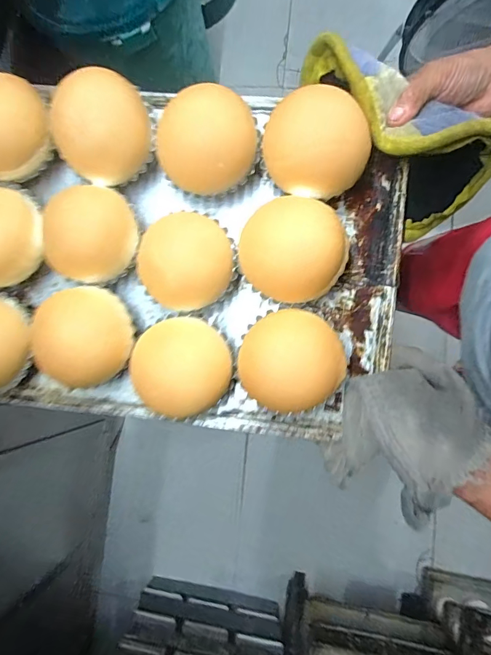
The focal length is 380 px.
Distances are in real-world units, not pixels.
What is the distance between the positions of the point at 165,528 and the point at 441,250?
1.152m

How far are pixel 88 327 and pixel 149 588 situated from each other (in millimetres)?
1117

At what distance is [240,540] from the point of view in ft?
4.016

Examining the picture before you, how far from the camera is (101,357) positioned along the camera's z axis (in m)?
0.347

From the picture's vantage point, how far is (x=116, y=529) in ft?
3.870

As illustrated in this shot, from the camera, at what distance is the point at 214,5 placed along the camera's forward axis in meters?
1.266

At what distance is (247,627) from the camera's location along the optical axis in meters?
1.020

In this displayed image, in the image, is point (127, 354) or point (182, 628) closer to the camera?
point (127, 354)

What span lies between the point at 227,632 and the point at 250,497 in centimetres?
36.0

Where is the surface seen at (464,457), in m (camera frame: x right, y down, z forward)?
(0.187, 0.111, 0.322)

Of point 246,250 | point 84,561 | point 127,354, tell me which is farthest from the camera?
point 84,561

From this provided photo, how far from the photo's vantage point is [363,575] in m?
1.155

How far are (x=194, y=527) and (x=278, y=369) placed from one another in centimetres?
112.3

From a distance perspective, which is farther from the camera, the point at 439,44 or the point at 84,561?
the point at 84,561

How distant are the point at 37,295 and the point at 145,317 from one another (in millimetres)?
123

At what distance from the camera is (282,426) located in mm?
371

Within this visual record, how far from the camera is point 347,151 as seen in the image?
12.52 inches

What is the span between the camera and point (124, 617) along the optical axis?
0.998 metres

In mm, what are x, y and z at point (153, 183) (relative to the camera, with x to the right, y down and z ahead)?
(-96, -151, 394)

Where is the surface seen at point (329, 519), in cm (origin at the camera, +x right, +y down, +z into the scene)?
(27.2, 62.4, 122.0)

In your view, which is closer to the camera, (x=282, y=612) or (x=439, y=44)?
(x=439, y=44)

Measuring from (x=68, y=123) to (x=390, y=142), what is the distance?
281mm

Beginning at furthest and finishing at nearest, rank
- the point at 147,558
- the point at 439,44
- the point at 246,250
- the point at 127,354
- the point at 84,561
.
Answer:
the point at 147,558
the point at 84,561
the point at 439,44
the point at 127,354
the point at 246,250
